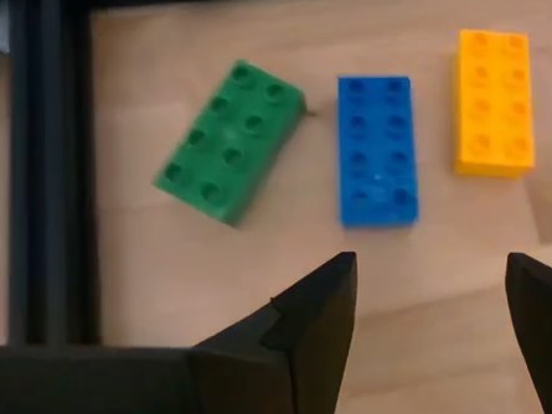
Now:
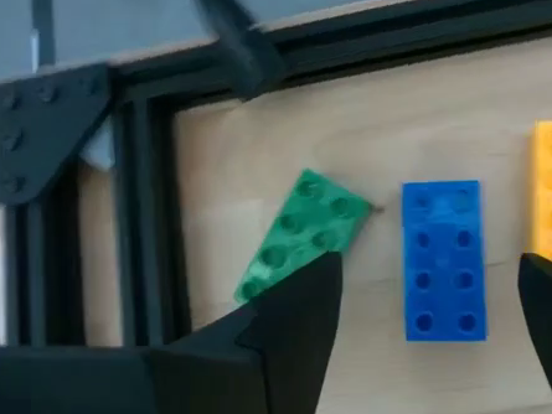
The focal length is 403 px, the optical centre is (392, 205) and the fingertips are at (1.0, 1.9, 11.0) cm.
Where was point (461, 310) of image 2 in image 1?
[396, 185]
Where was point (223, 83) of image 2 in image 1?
out of view
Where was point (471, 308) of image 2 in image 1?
[405, 183]
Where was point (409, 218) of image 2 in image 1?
[345, 105]
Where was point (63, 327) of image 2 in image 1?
out of view
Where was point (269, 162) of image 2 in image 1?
[194, 68]
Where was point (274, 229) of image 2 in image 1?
[204, 115]
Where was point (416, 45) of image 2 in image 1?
out of view
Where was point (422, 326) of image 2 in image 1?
[357, 201]
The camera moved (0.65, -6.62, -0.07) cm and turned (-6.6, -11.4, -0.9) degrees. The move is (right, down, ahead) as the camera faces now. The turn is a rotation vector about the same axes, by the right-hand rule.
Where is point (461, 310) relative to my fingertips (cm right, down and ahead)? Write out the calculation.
Match in image 1: (396, 185)
Lens distortion: small
With the camera's turn undone = (396, 185) rotated by (6.6, 11.4, 0.9) degrees = (479, 138)
Disparity in y = 138 - 310 = -172 px
Pixels from centre = 138 - 205 = -67 px
Depth = (focal length * move down - pixels from centre * move ahead) / disparity = (403 * (-6.62) - (-67) * (-0.07)) / (-172) = (-2667.86 - 4.69) / (-172) = -2672.55 / (-172) = 15.5 cm
Right of the camera = (x - centre x) * depth / focal length = (461 - 392) * 15.5 / 403 = 2.7 cm
Down from the camera = (y - centre y) * depth / focal length = (310 - 205) * 15.5 / 403 = 4.0 cm
From the fingertips = (right, down, depth) - fingertips = (2.7, 4.0, 15.5) - (1.0, 1.9, 11.0) = (1.7, 2.1, 4.5) cm
Would closing now pinch that exact spot? no
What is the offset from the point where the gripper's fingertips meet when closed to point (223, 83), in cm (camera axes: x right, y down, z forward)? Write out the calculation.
Match in image 1: out of view, so can't triangulate
Depth ≈ 17.9 cm
Right of the camera = (x - centre x) * depth / focal length = (223 - 392) * 17.9 / 403 = -7.5 cm
Down from the camera = (y - centre y) * depth / focal length = (83 - 205) * 17.9 / 403 = -5.4 cm
From the fingertips = (right, down, depth) - fingertips = (-7.5, -5.4, 17.9) - (1.0, 1.9, 11.0) = (-8.5, -7.3, 6.9) cm
Would closing now pinch that exact spot? no
